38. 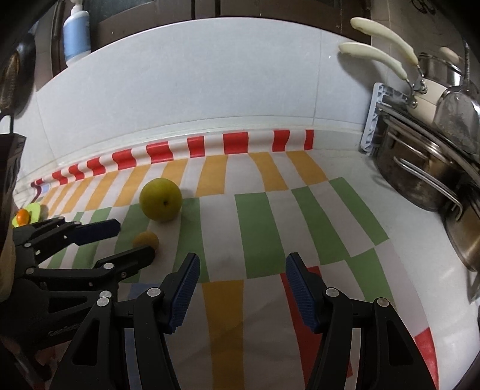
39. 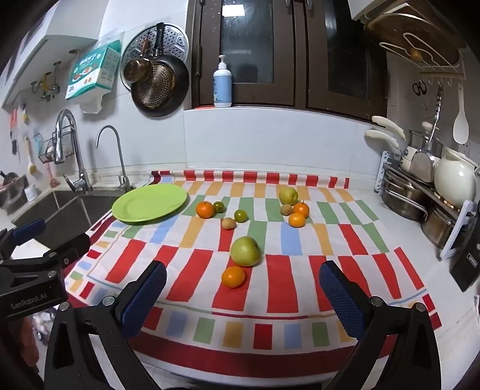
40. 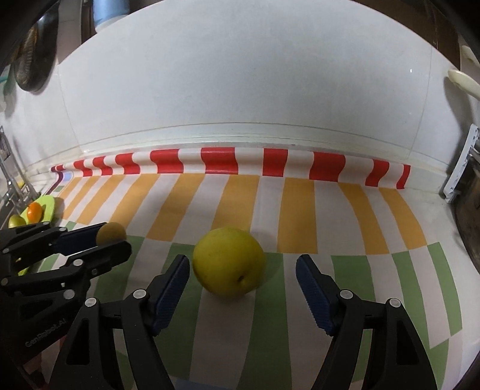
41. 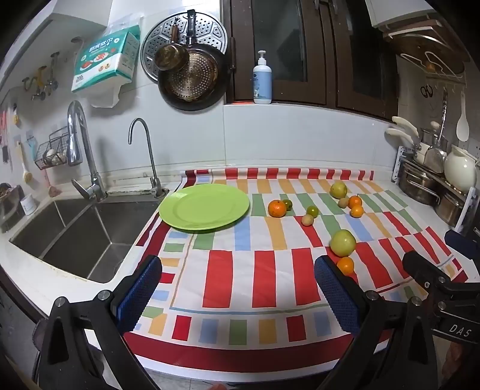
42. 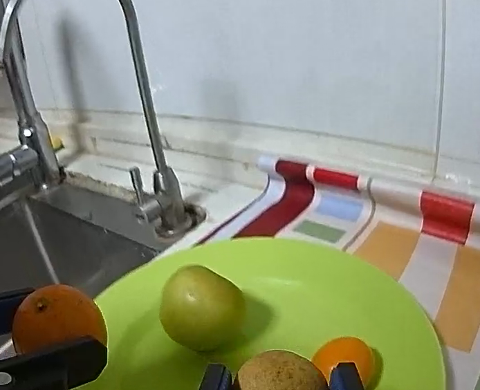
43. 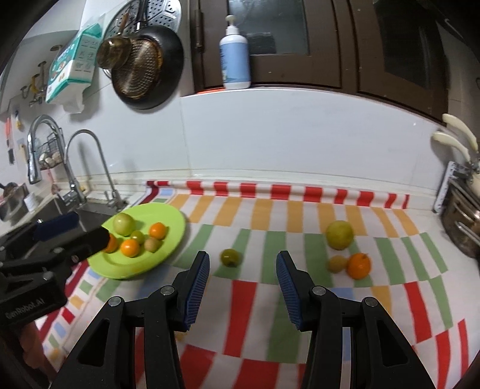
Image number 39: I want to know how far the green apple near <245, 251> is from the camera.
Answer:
The green apple near <245, 251> sits about 28.0 centimetres away.
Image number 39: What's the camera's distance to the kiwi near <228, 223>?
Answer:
Somewhere near 38.1 centimetres.
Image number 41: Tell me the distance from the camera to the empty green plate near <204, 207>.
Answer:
About 45.4 centimetres from the camera.
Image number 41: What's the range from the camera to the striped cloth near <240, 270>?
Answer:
Somewhere near 28.7 centimetres.
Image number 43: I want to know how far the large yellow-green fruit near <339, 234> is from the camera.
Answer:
Roughly 26.3 centimetres.
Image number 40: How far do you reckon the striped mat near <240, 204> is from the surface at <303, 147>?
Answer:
Around 10.2 centimetres.
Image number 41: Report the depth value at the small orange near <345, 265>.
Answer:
Approximately 24.6 centimetres.
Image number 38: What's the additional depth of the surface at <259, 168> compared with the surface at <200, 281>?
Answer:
Around 13.1 centimetres, I think.
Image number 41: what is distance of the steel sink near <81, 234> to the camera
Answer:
Estimated at 47.5 centimetres.
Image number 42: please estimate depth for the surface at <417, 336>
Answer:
It's about 21.1 centimetres away.
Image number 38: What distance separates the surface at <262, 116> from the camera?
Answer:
Around 30.0 centimetres.
